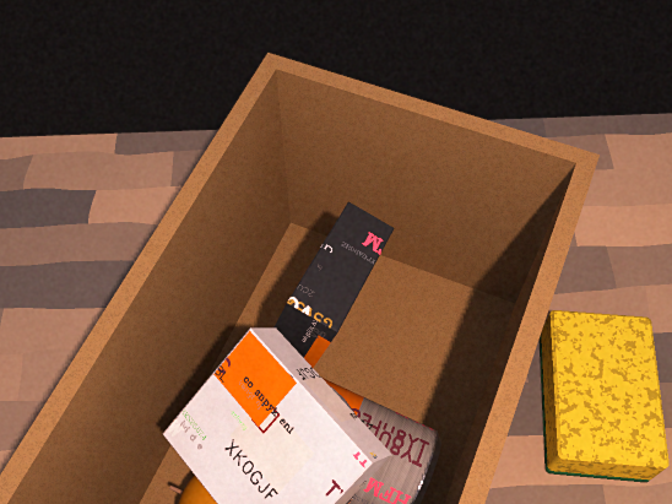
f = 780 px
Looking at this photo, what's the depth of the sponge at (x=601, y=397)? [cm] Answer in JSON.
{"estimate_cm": 49.9}
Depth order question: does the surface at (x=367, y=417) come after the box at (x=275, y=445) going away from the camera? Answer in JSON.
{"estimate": true}
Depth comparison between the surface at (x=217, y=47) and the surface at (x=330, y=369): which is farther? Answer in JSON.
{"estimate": "surface at (x=217, y=47)"}
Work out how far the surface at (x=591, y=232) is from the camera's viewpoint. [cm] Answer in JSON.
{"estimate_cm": 60.6}
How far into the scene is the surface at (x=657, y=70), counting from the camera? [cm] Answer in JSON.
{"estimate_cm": 196.1}
